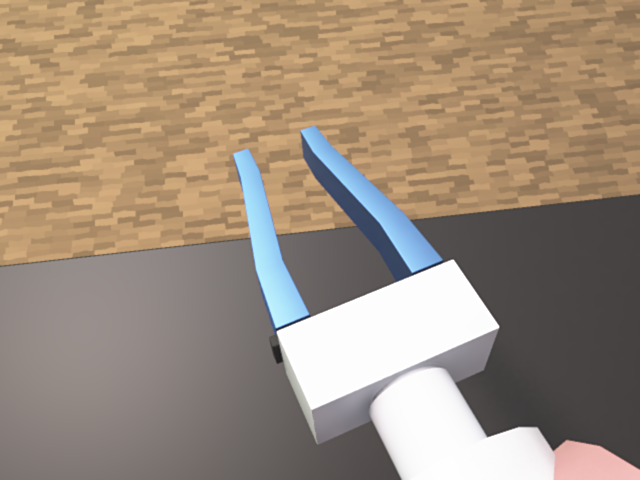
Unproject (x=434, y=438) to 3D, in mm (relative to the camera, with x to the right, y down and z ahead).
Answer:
(47, 81, 262)

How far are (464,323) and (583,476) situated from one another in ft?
0.263

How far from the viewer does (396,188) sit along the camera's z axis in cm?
144.6

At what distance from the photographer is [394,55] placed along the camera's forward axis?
5.214 ft

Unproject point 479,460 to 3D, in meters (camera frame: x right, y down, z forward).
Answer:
(0.058, 0.081, 0.237)

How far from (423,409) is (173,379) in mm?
310

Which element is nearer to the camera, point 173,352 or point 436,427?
point 436,427

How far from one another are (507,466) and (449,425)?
33 millimetres

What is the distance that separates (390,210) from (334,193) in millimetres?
45

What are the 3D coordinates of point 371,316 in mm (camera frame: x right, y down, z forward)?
(23, 35, 294)

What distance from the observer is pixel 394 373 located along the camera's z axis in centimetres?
27.7

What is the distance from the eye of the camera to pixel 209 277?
1.851ft

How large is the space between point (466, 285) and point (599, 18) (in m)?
1.607

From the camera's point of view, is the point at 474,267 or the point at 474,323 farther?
the point at 474,267

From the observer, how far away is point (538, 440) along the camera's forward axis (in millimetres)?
255

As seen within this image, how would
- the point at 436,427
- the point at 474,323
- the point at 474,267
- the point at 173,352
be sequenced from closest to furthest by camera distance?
the point at 436,427 → the point at 474,323 → the point at 173,352 → the point at 474,267

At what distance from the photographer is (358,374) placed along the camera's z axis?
277 millimetres

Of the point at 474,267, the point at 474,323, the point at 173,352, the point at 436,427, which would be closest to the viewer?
the point at 436,427

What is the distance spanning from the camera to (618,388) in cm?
53.5

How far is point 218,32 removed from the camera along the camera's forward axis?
63.15 inches

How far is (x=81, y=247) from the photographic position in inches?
54.06

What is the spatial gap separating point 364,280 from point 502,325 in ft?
0.407

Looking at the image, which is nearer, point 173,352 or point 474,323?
point 474,323
